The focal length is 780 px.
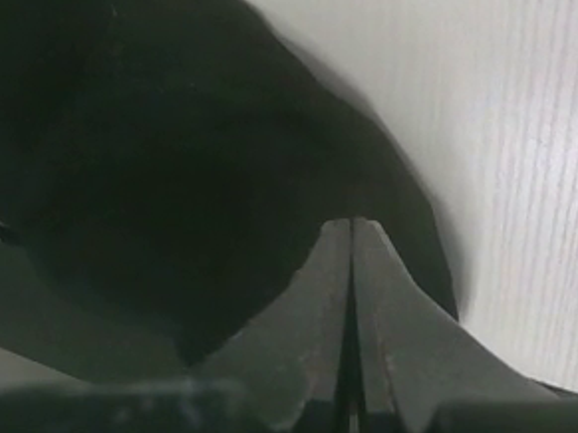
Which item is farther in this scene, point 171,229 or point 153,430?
point 171,229

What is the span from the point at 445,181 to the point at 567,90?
0.06 metres

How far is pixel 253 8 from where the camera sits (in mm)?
282

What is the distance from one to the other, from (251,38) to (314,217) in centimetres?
6.9

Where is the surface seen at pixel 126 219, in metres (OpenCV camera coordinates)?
(-0.065, 0.001, 0.320)

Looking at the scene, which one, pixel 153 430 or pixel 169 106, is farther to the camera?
pixel 169 106

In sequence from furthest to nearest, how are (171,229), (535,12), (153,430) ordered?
1. (171,229)
2. (535,12)
3. (153,430)

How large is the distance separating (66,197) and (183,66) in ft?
0.32

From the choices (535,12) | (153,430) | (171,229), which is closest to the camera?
(153,430)

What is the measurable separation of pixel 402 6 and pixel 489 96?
43 millimetres

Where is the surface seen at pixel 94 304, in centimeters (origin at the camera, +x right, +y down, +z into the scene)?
(-7.8, 3.5, 32.2)

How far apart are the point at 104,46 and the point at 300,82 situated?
0.08m

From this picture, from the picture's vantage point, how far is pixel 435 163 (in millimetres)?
290

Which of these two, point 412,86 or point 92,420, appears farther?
point 412,86

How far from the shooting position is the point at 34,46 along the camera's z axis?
1.077 feet

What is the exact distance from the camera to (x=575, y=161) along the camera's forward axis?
261 mm

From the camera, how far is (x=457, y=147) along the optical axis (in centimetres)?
28.1

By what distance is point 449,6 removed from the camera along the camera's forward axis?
244 mm

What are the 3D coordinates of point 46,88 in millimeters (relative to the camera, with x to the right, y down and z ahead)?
(-105, -56, 341)

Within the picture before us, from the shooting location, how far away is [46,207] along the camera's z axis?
1.167 feet

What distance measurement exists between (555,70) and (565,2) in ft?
0.08

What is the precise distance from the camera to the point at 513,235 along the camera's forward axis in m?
0.30

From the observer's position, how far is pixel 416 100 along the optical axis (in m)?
0.28
